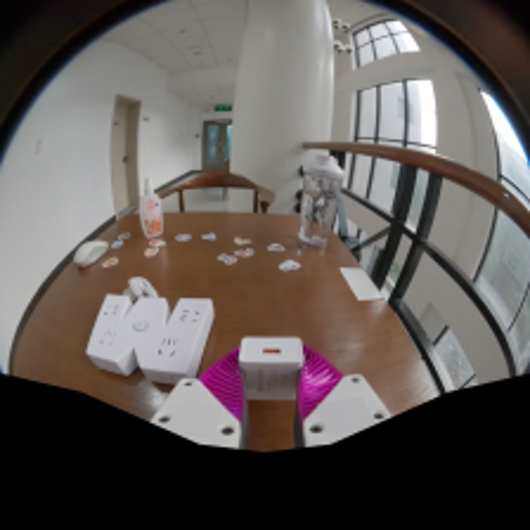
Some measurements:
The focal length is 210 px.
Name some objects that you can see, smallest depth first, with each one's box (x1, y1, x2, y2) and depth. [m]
white power strip: [151, 379, 241, 450]; 0.069 m
white power strip: [303, 374, 390, 447]; 0.070 m
white power strip: [88, 296, 213, 383]; 0.182 m
white paper card: [341, 267, 383, 300]; 0.356 m
clear plastic water bottle: [298, 154, 345, 248]; 0.375 m
small sticker: [279, 260, 300, 272]; 0.392 m
small sticker: [218, 253, 237, 265]; 0.399 m
white spray bottle: [140, 177, 163, 239]; 0.412 m
wooden chair: [159, 173, 274, 213]; 0.871 m

